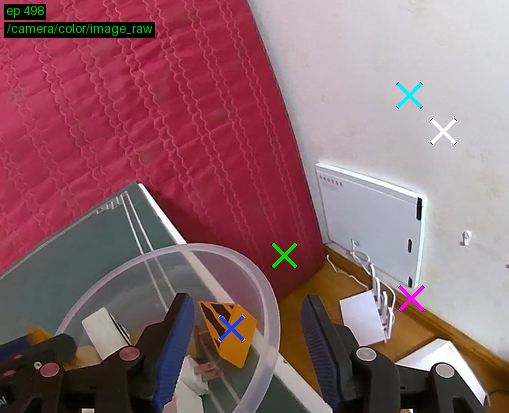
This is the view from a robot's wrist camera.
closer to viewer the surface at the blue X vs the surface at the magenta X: the surface at the blue X
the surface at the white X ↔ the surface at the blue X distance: 55.5 cm
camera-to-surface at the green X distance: 101.8 cm
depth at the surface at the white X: 46.7 cm
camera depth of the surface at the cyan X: 49.6 cm
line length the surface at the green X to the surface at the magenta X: 48.7 cm
